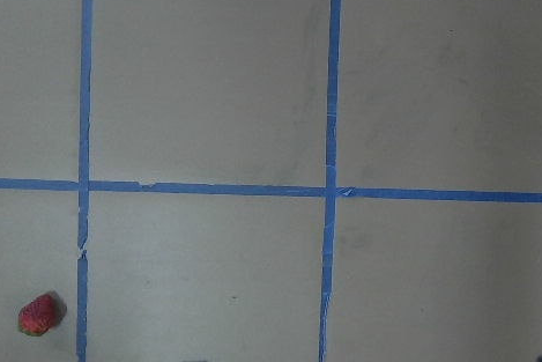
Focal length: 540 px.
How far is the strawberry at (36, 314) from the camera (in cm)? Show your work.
Physical size ~ 3.0 cm
Edge pixels: (29, 304), (47, 329)
Size in the image = sqrt((47 - 29)**2 + (329 - 304)**2) = 31 px
Distance from the camera = focal length * physical size / size in the image = 540 * 3.0 / 31 = 52.3 cm
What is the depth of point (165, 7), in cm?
52.1
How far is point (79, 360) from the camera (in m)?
0.530
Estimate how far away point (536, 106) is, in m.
0.533
